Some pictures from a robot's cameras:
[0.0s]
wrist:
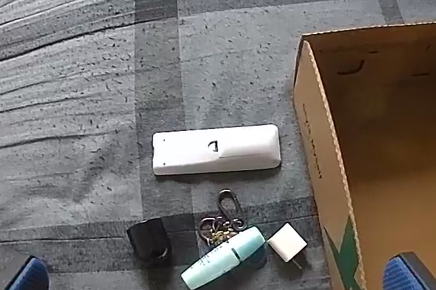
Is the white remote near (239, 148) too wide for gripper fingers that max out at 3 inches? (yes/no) No
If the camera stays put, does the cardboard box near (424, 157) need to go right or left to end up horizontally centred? Left
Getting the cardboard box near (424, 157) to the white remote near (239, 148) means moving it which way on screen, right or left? Left
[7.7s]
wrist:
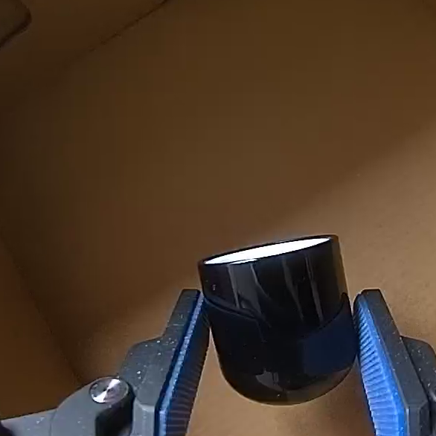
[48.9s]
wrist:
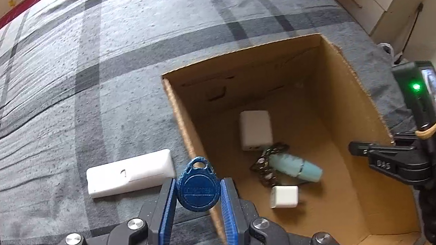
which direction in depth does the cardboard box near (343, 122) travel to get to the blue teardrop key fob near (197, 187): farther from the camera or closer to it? Closer
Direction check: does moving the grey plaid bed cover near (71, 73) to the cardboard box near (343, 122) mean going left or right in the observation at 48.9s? Right
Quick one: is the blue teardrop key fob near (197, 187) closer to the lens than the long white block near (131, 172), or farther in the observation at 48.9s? Closer
